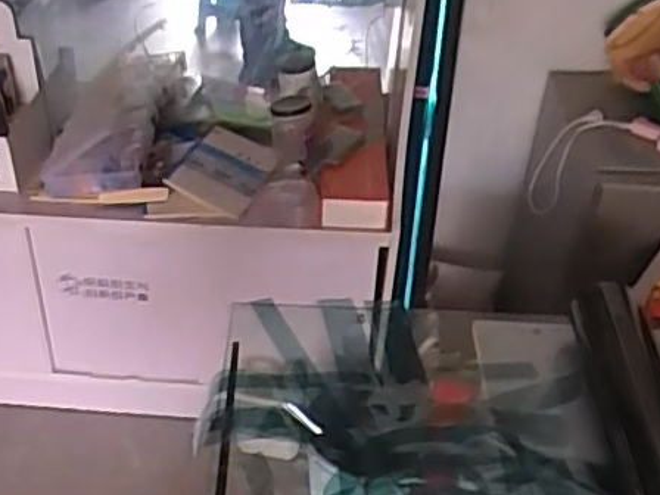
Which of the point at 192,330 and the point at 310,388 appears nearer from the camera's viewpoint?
the point at 310,388

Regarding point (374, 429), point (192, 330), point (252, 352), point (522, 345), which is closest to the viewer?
point (374, 429)

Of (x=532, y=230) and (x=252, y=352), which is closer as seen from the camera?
(x=252, y=352)

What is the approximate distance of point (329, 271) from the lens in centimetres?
171.6

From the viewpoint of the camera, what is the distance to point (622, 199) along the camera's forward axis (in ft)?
4.691

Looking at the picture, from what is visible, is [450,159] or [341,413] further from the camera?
[450,159]

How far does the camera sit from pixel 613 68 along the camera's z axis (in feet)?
5.457

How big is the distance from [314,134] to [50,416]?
3.354ft

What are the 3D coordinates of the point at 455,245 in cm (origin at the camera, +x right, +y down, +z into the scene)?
(28.5, -0.2, 194.3)

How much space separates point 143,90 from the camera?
1907mm

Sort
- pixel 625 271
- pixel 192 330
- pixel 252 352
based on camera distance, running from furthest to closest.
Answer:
1. pixel 192 330
2. pixel 625 271
3. pixel 252 352

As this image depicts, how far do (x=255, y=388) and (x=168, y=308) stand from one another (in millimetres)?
768

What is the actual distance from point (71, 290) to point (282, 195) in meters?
0.563

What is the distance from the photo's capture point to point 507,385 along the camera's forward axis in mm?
1147

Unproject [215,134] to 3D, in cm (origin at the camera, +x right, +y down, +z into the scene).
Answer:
(-25.7, -25.0, 185.1)

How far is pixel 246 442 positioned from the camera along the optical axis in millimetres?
1053

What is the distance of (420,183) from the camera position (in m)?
1.690

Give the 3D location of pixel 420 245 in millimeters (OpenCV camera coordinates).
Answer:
(187, -2, 1775)

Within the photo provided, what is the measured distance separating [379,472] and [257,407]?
186 mm

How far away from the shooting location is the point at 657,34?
5.222ft

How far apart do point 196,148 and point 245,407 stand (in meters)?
0.820

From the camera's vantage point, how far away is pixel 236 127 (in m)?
1.872

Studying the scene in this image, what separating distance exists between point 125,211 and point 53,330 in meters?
0.447
